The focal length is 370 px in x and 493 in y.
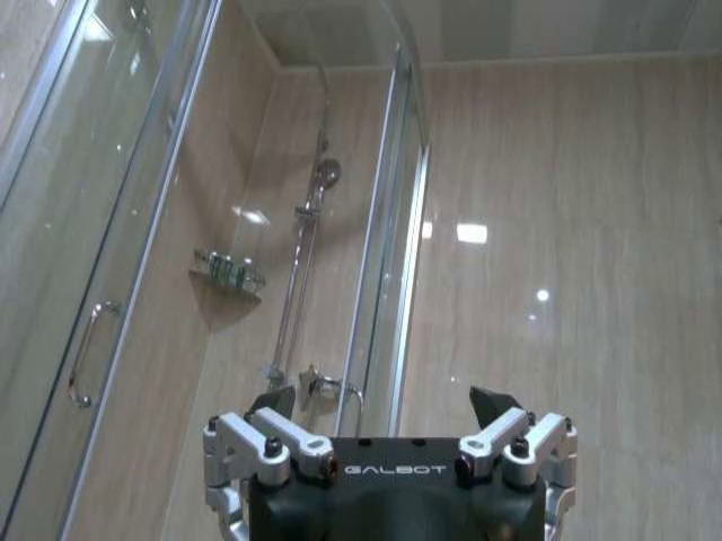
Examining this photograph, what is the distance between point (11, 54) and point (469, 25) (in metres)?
1.528

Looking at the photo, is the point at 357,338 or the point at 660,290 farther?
the point at 660,290

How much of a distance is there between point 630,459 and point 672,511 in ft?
0.455

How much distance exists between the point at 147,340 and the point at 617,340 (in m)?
1.661

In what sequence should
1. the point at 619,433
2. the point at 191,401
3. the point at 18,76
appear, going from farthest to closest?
the point at 191,401
the point at 619,433
the point at 18,76

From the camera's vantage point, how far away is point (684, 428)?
1.148m

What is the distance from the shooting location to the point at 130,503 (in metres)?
1.286

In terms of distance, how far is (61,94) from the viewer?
3.335 ft

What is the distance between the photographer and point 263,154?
184.5 cm

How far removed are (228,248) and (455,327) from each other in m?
1.061

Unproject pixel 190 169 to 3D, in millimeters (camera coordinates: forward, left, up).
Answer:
(1456, 703, 316)

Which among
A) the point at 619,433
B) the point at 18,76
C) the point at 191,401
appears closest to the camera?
the point at 18,76

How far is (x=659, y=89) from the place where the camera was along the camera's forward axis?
146.2 centimetres

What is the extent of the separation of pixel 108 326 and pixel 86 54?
725mm

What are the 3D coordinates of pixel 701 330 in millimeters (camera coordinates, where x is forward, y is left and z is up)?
(1207, -1108, -139)

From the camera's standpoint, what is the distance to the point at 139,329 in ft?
4.180

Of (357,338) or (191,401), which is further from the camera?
(191,401)

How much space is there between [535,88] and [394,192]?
874 millimetres

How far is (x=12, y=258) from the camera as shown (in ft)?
3.008

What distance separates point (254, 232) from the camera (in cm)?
172.7

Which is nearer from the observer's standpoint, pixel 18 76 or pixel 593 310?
pixel 18 76

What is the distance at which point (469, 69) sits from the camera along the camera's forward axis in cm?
169.5

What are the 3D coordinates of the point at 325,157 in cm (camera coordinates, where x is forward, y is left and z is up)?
(174.4, 19.4, 42.2)
